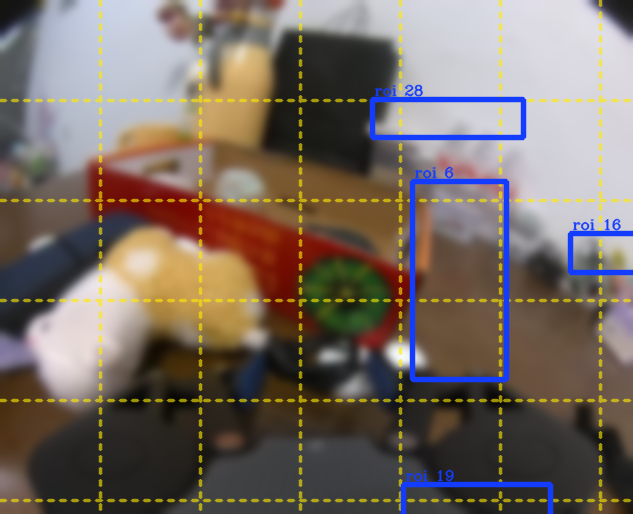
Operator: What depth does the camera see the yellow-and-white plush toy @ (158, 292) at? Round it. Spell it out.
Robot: Thirteen centimetres.
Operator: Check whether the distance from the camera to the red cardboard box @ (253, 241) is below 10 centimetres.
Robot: No.
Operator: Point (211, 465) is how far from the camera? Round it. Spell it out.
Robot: Five centimetres.
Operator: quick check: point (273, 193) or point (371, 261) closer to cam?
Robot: Point (371, 261).
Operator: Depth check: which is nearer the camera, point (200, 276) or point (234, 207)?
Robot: Point (200, 276).
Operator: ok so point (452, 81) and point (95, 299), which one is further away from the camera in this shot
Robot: Point (452, 81).
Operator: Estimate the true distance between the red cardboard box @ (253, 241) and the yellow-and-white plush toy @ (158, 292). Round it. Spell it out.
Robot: Seven centimetres.
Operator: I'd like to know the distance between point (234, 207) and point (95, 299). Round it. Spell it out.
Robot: Ten centimetres.
